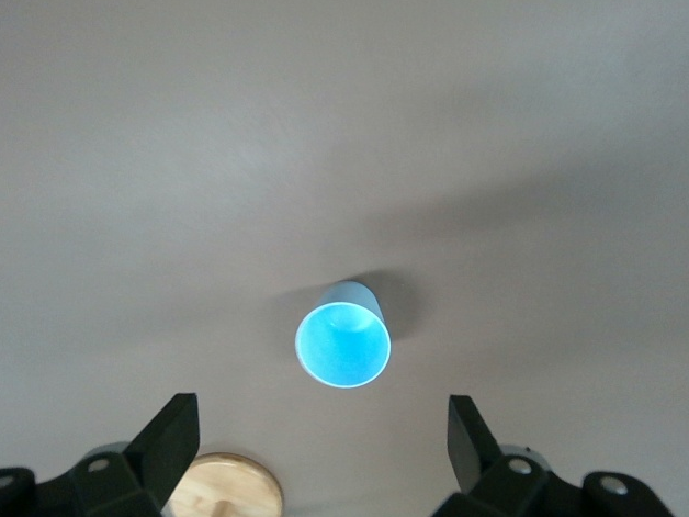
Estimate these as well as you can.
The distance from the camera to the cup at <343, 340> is 0.42 metres.
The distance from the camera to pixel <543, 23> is 0.34 metres.
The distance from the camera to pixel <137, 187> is 0.40 metres.
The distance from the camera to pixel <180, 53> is 0.36 metres.
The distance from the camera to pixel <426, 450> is 0.47 metres.
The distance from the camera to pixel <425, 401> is 0.45 metres.
